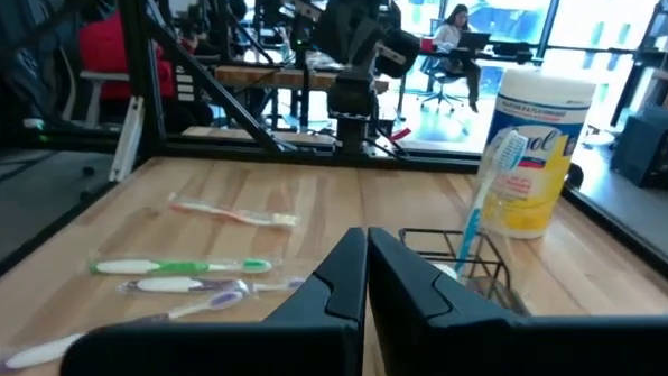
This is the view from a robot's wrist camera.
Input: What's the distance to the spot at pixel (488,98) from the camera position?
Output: About 4.00 m
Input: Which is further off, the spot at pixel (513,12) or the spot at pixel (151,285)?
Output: The spot at pixel (513,12)
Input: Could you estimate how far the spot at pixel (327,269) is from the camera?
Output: About 0.08 m
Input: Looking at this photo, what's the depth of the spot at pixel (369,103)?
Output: About 0.62 m
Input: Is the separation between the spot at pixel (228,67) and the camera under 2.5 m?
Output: Yep
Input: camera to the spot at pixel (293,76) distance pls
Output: About 1.58 m
